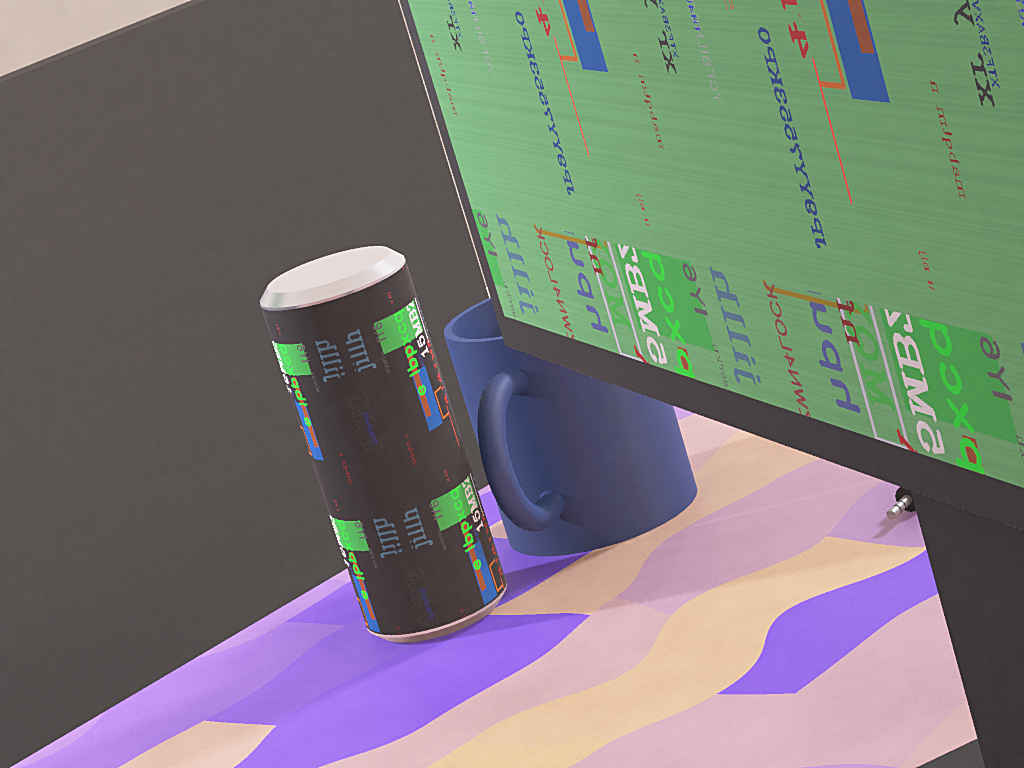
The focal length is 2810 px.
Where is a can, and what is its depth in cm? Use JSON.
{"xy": [384, 443], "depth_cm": 97.3}
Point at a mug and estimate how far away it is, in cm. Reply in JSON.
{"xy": [566, 446], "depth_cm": 102.5}
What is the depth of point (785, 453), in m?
1.077
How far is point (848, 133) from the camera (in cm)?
59.4
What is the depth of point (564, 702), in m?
0.905
